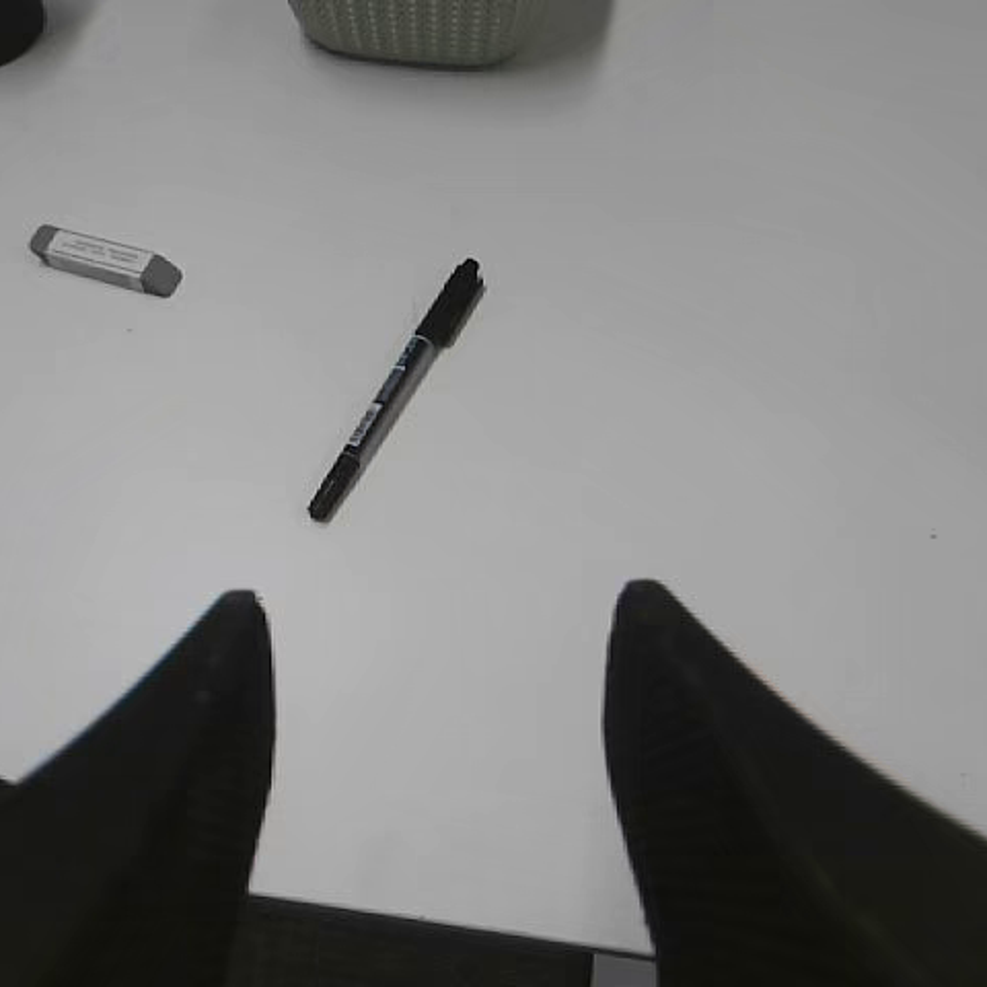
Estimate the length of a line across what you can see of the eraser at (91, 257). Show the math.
True size ≈ 6.6 cm
Endpoints: (32, 242), (179, 280)
Size in the image = √((179 - 32)² + (280 - 242)²) = 152 px
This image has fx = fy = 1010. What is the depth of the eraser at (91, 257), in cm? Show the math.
Depth = focal length · true size / size in the image = 1010 · 6.6 / 152 = 43.9 cm
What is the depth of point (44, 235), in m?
0.45
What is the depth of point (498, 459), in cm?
40.3
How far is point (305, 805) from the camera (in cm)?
33.6
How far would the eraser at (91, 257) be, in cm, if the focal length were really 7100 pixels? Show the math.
Depth = focal length · true size / size in the image = 7100 · 6.6 / 152 = 308.3 cm
